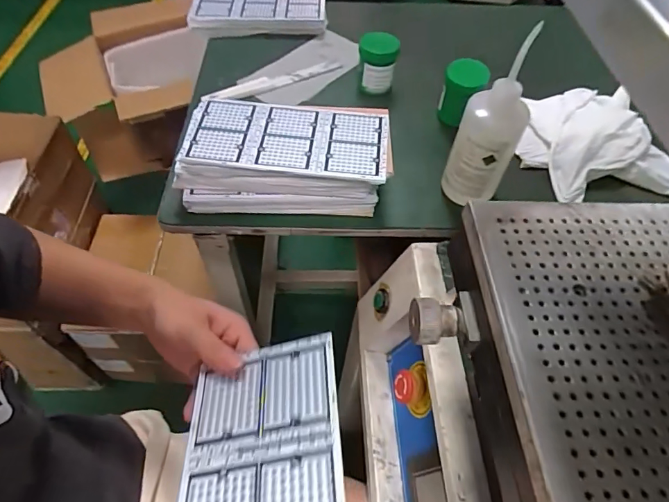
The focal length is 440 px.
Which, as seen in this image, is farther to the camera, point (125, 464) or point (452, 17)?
point (452, 17)

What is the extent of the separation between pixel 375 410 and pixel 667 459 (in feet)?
1.209

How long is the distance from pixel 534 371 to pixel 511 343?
21mm

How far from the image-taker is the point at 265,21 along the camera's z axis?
83.9 centimetres

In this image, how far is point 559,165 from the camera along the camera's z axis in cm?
64.9

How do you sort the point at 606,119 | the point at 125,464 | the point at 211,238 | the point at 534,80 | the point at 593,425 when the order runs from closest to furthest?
the point at 593,425
the point at 125,464
the point at 211,238
the point at 606,119
the point at 534,80

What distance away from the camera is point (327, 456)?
0.291 m

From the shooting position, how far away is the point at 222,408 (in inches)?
13.29

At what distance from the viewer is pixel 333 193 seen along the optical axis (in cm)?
55.3

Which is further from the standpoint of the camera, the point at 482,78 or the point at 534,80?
the point at 534,80

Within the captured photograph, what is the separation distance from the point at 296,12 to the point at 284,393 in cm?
75.3

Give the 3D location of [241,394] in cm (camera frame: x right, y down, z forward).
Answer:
(-7.3, 11.2, 34.4)

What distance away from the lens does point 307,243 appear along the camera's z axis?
1201 mm

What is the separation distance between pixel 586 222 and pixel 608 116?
17.36 inches

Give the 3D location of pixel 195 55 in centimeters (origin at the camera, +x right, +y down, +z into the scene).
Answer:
(-40.4, -56.7, 127.8)

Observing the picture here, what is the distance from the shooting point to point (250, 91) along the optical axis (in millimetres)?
740

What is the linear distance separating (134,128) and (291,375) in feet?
3.316

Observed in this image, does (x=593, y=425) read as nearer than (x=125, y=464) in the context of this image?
Yes

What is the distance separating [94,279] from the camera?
0.410 meters

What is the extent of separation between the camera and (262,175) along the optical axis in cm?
52.7

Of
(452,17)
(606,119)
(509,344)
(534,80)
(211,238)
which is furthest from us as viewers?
(452,17)

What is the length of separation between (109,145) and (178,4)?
540 mm

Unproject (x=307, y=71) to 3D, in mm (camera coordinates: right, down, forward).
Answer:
(-47, -313, 768)
